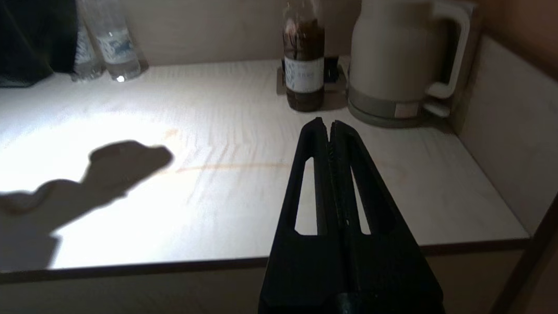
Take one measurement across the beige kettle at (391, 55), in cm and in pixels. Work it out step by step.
Physical span: about 16.7 cm
Endpoints: (351, 52), (467, 61)
Span in the image = sqrt((467 - 351)^2 + (61 - 52)^2) = 116 px
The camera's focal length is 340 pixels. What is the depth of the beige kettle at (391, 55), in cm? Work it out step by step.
Distance = focal length * physical span / span in the image = 340 * 16.7 / 116 = 48.9 cm
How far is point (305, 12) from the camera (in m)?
0.491
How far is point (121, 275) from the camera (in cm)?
35.8
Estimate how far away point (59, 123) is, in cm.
58.1
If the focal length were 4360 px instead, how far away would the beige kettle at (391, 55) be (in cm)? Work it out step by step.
Distance = focal length * physical span / span in the image = 4360 * 16.7 / 116 = 627.7 cm
